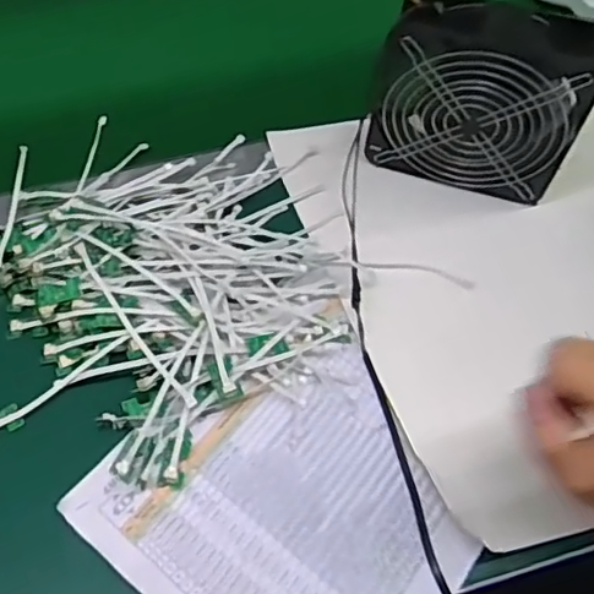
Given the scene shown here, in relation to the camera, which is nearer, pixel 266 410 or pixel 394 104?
pixel 266 410

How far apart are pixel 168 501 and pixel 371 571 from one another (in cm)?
12.7

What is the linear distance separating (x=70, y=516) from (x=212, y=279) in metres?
0.184

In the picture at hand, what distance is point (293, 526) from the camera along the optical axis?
1.448ft

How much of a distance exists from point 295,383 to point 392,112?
23.8 centimetres

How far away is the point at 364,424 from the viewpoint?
19.11 inches

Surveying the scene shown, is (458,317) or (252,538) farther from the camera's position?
(458,317)

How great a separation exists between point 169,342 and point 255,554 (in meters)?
0.151

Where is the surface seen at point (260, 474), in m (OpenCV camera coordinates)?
(-0.026, 0.112, 0.458)

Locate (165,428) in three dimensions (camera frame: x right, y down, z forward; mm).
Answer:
(-88, 85, 458)

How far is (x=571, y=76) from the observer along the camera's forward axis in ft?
1.665

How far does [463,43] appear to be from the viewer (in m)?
0.547

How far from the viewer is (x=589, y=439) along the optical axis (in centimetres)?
38.3

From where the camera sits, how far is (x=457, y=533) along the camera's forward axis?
43.9 centimetres

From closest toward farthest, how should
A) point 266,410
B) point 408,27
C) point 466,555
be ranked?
point 466,555, point 266,410, point 408,27

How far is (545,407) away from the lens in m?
0.389

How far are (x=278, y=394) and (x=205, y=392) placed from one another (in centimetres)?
5.0

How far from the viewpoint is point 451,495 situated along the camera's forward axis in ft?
2.217

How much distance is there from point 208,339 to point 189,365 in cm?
2.2

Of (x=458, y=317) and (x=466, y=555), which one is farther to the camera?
(x=458, y=317)

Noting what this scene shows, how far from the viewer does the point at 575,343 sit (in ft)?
1.344

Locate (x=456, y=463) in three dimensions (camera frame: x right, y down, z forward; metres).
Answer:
(0.139, 0.148, 0.676)

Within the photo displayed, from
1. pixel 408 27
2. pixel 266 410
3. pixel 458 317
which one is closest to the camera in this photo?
pixel 266 410
